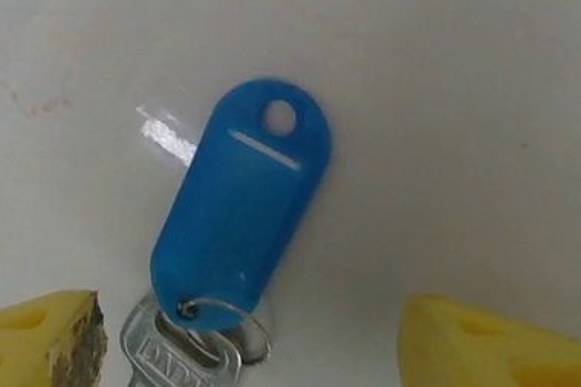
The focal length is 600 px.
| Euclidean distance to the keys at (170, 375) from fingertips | 3.3 cm |
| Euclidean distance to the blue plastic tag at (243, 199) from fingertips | 1.9 cm |
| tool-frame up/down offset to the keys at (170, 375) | 2.7 cm down |
